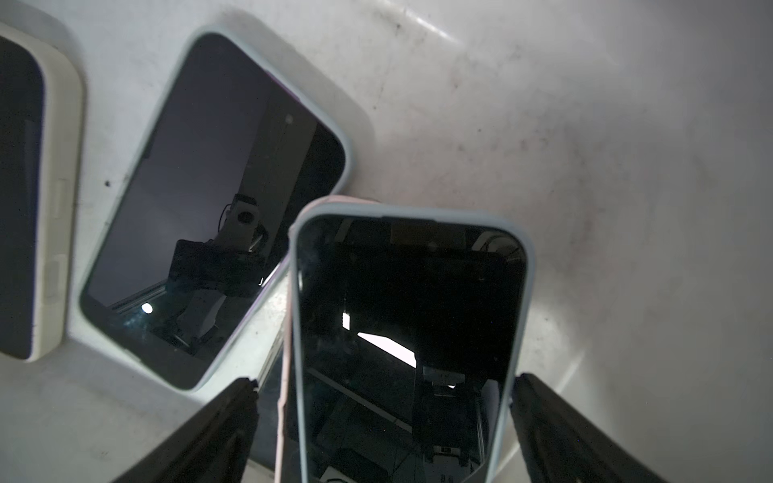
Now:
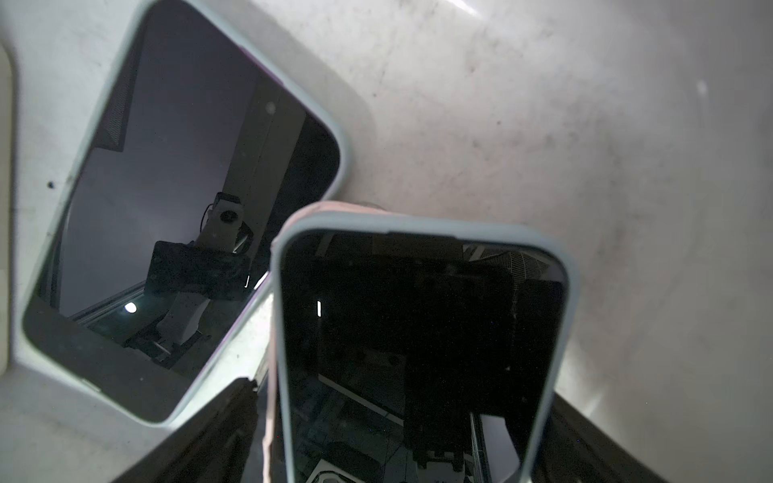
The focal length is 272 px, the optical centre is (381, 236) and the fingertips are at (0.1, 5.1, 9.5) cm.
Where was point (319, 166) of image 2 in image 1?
[328, 166]
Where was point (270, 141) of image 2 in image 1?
[287, 146]
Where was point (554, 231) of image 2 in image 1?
[531, 224]
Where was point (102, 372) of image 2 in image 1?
[142, 343]
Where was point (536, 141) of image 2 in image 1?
[512, 145]
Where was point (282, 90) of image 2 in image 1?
[298, 104]
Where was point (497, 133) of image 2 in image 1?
[478, 139]
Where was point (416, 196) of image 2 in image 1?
[411, 193]
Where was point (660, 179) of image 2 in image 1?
[619, 178]
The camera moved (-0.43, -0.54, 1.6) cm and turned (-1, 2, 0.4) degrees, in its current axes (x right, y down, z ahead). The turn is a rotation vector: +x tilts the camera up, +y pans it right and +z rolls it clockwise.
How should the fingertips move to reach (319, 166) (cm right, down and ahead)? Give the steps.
Same point in image 1: (328, 166)
Lens distortion: small
Corrected for the turn = (328, 166) rotated by (1, -2, -0.4) degrees = (317, 161)
Parallax in y = 161 - 166 = -5 px, too small to triangulate
Depth ≈ 9.1 cm
Right of the camera = (x - centre x) × depth / focal length = (319 - 381) × 9.1 / 272 = -2.1 cm
Down from the camera = (y - centre y) × depth / focal length = (166 - 236) × 9.1 / 272 = -2.3 cm
Offset = (right, down, depth) - fingertips = (-2.1, -2.3, 9.1) - (0.1, 5.1, 9.5) = (-2.2, -7.4, -0.4) cm
Between the fingers? no
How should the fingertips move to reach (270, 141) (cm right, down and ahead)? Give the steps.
Same point in image 1: (287, 146)
Lens distortion: small
Corrected for the turn = (287, 146) rotated by (1, -2, -0.4) degrees = (275, 140)
Parallax in x = 275 - 270 = 5 px, too small to triangulate
Depth ≈ 9.0 cm
Right of the camera ≈ -3.7 cm
Down from the camera ≈ -2.9 cm
Offset = (right, down, depth) - fingertips = (-3.7, -2.9, 9.0) - (0.1, 5.1, 9.5) = (-3.8, -8.0, -0.5) cm
Between the fingers? no
